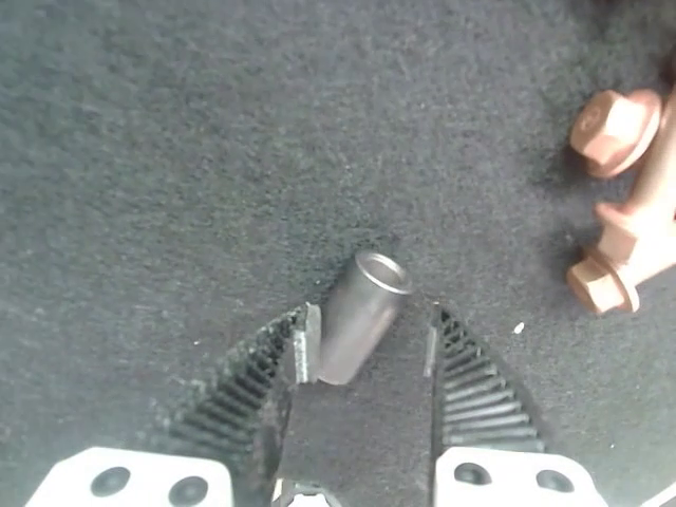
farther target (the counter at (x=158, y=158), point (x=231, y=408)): counter at (x=158, y=158)
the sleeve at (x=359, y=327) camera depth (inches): 5.1
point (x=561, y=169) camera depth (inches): 4.9
